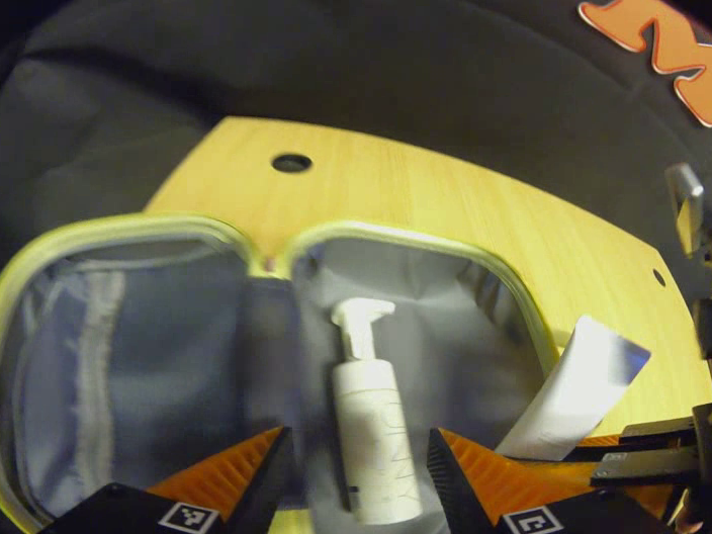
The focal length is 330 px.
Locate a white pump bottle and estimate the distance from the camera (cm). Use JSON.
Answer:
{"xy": [371, 420], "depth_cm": 18.3}

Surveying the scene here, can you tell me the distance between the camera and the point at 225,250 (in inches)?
8.61

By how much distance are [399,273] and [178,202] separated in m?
0.255

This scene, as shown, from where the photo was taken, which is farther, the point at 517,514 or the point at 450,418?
the point at 450,418

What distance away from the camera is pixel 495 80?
37.2cm

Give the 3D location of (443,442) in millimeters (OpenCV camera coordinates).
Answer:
(38, 84, 116)

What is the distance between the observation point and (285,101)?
17.43 inches

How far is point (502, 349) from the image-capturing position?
0.830 ft

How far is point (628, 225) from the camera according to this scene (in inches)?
23.42

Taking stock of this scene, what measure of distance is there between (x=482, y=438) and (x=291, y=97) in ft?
1.796

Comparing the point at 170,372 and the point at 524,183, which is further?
the point at 524,183

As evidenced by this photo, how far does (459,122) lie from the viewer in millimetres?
461

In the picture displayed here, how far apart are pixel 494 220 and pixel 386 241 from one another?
255 millimetres

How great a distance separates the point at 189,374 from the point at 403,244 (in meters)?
0.189

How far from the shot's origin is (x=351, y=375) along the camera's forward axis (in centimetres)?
20.4

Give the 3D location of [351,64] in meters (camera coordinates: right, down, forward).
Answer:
(-0.008, -0.331, 0.377)

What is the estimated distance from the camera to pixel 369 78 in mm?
400

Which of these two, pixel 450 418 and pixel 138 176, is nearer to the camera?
pixel 450 418
